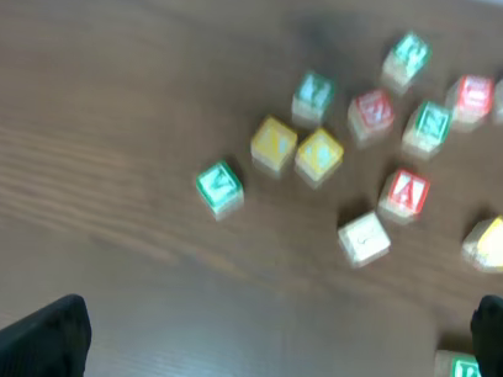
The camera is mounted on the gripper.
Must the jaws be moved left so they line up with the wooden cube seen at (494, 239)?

nope

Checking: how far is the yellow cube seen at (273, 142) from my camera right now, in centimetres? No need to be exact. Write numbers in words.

thirty-four centimetres

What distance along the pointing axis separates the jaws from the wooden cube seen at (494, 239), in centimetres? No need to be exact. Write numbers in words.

twenty-one centimetres

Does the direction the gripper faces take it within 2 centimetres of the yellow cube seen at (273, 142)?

nope

